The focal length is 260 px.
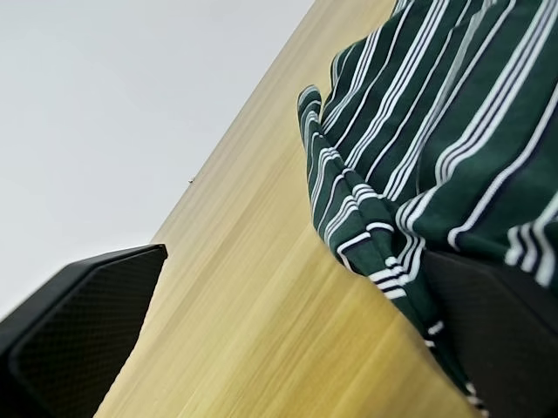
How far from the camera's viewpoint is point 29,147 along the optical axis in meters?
0.540

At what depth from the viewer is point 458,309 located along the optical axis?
66mm

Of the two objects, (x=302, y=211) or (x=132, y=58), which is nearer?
(x=302, y=211)

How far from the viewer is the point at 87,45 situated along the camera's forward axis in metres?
0.529

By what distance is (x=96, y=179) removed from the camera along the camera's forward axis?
1.983ft

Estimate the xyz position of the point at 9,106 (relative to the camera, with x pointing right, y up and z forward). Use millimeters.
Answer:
(-539, 235, 507)

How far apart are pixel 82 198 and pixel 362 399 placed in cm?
71.8

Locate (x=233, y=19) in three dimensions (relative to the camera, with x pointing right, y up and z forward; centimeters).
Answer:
(-11.4, 47.5, 60.7)

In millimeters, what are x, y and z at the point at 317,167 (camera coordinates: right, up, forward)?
(22, 37, 165)

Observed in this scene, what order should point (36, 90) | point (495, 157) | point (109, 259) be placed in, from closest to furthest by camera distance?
point (109, 259)
point (495, 157)
point (36, 90)

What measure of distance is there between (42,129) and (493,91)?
740mm

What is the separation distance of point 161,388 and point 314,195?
0.608ft

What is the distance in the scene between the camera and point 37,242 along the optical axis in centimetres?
59.6

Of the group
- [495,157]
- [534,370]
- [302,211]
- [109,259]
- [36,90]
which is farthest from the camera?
[36,90]

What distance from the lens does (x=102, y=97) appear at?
0.564 meters

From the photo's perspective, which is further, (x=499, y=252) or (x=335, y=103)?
(x=335, y=103)

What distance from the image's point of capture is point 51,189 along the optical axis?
57.7 centimetres

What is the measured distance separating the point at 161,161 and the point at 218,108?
0.191 meters

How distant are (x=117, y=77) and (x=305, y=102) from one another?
529 mm

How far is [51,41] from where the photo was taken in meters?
0.505

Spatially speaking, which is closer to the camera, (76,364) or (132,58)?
(76,364)

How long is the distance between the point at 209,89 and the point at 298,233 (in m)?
0.598

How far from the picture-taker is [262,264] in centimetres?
18.8
